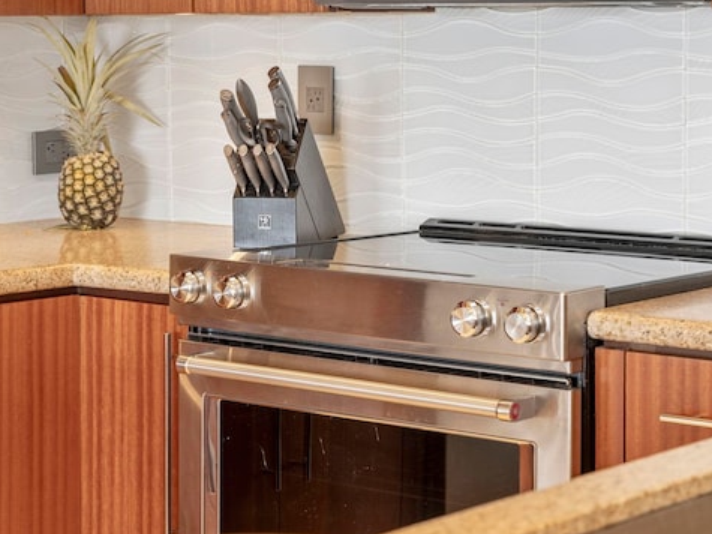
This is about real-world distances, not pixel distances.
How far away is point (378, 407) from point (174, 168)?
1.23 m

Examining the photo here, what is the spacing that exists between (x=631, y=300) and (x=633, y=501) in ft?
4.10

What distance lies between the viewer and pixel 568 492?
109cm

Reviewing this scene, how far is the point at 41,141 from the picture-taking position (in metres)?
3.49

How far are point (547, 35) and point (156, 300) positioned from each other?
844 mm

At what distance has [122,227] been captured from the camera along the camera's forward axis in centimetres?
334

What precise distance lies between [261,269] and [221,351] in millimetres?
173

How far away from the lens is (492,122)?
9.74 ft

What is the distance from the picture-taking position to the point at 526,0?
2.67 meters

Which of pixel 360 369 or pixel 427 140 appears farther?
pixel 427 140

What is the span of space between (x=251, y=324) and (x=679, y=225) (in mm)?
772

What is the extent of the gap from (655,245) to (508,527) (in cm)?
180

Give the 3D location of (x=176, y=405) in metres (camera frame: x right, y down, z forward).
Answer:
(-0.30, 0.23, 2.70)

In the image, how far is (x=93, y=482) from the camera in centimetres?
283

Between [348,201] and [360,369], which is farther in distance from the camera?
[348,201]

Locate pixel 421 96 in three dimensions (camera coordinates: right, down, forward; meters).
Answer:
(0.12, -0.32, 3.07)

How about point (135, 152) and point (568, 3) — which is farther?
point (135, 152)

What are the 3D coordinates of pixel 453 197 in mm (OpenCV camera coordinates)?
(183, -131, 3037)

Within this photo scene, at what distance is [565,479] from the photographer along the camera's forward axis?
2217 mm

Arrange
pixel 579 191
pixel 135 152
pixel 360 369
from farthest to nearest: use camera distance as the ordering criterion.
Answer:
1. pixel 135 152
2. pixel 579 191
3. pixel 360 369

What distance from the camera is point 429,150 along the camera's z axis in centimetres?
306

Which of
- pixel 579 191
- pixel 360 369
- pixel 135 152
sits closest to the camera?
pixel 360 369

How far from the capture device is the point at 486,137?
117 inches
